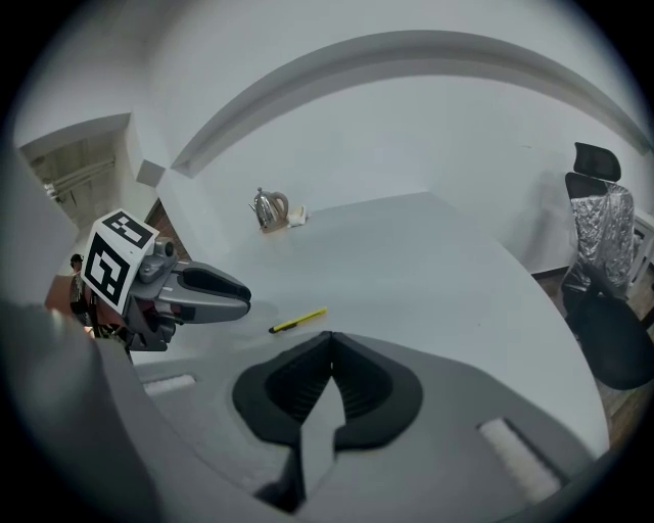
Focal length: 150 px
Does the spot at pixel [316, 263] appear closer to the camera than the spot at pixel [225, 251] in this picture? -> Yes
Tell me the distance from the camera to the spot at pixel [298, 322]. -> 22.9cm
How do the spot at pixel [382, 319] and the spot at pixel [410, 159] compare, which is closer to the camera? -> The spot at pixel [382, 319]
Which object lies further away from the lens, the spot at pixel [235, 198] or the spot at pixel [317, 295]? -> The spot at pixel [235, 198]
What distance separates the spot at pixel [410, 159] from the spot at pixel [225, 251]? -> 146.3cm
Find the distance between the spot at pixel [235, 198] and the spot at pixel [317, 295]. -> 101.3cm
